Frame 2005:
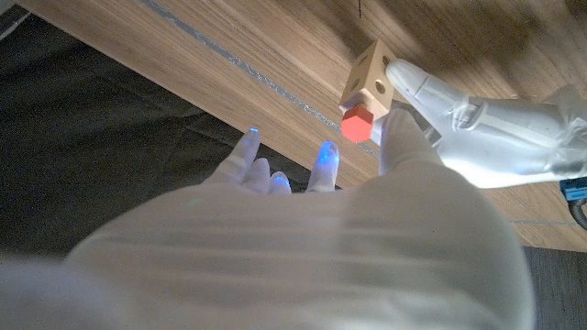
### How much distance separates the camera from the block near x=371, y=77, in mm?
148mm

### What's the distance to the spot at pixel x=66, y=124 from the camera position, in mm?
451mm

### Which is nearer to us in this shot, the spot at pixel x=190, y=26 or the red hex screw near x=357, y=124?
The red hex screw near x=357, y=124

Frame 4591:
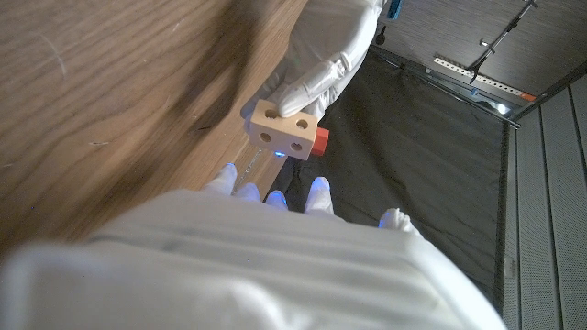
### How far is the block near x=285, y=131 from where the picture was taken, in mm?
194mm

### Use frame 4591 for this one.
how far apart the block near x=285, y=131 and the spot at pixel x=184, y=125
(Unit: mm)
118mm

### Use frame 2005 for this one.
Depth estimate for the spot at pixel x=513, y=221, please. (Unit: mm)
524mm

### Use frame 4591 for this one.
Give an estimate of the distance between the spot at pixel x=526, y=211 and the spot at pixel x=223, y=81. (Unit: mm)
1983mm

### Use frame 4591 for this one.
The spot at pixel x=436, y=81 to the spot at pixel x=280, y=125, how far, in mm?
1137mm

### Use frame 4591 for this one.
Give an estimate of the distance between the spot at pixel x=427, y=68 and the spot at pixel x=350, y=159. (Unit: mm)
1780mm

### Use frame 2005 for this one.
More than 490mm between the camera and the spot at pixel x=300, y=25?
Nope

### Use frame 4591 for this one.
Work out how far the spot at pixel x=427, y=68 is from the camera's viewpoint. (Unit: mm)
1941mm

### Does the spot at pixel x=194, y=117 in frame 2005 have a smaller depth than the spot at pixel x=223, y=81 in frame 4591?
Nope

